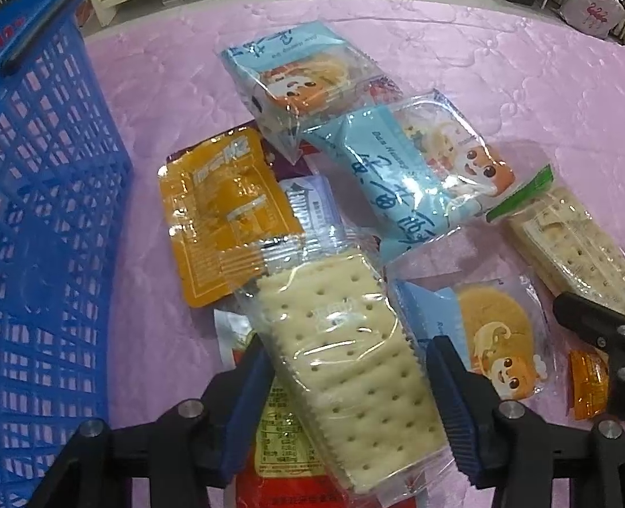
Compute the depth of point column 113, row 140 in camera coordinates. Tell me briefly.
Maybe 173 millimetres.

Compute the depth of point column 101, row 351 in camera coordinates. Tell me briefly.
Maybe 148 millimetres.

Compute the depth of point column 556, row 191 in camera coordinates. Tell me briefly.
Maybe 159 millimetres.

